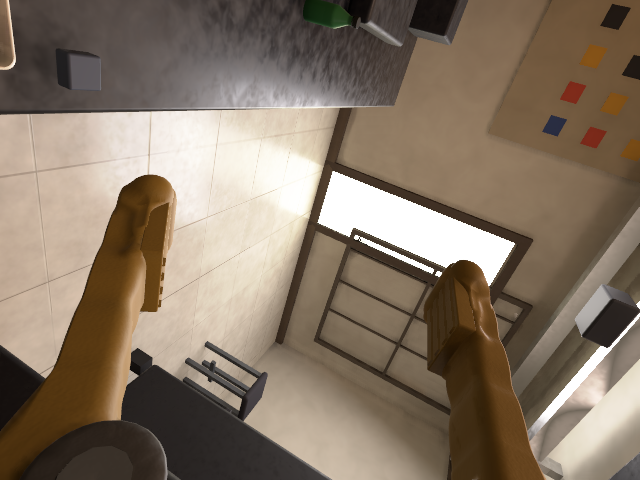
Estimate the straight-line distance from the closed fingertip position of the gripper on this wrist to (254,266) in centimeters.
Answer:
367.7

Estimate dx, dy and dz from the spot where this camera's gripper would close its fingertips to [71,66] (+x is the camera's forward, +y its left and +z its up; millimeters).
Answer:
(358, 346, 247)

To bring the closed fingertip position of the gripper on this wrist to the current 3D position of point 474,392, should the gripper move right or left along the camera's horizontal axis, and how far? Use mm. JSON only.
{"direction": "right", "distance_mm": 42}

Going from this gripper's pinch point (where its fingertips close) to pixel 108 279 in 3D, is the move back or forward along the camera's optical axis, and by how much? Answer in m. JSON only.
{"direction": "back", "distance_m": 0.055}

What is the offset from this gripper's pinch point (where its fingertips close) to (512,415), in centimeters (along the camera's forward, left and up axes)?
(-5.4, -4.8, -3.7)

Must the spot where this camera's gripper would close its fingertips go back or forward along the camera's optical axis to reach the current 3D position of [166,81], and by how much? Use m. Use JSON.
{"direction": "forward", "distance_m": 0.585}

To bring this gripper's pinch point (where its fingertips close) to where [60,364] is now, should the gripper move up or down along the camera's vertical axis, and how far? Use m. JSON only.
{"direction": "down", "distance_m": 0.018}

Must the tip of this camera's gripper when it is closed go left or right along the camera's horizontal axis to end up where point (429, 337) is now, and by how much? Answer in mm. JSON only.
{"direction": "right", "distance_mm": 42}

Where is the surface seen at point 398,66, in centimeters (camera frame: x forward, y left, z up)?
(226.4, -50.5, 111.6)

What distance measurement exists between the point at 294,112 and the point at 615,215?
3.220 meters

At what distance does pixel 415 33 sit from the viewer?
2.133 m

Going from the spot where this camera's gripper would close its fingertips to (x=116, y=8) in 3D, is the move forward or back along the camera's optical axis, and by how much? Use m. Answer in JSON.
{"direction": "forward", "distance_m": 0.439}

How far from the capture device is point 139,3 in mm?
605

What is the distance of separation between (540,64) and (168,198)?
4.048m

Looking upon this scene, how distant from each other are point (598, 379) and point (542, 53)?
278.1 centimetres

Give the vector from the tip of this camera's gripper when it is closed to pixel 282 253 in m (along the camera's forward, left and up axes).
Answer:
(4.210, 0.460, -0.163)

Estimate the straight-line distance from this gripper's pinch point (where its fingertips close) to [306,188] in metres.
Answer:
4.078

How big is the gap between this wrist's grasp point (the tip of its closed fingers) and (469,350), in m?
0.064

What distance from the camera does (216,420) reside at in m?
2.168

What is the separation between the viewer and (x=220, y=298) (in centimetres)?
332.8
